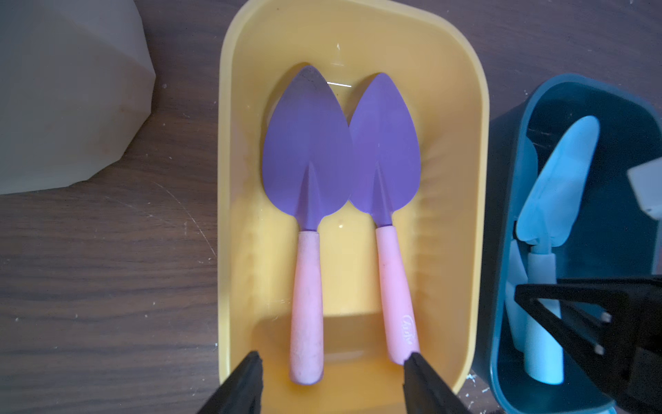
(1) What distance separates the surface at (376, 19) from the camera? Measure in m.
Solution: 0.136 m
(2) What distance separates the yellow box at pixel (226, 179) from the camera? Measure in m.
Solution: 0.119 m
(3) What distance separates the surface at (359, 44) from the camera? Measure in m.
Solution: 0.155 m
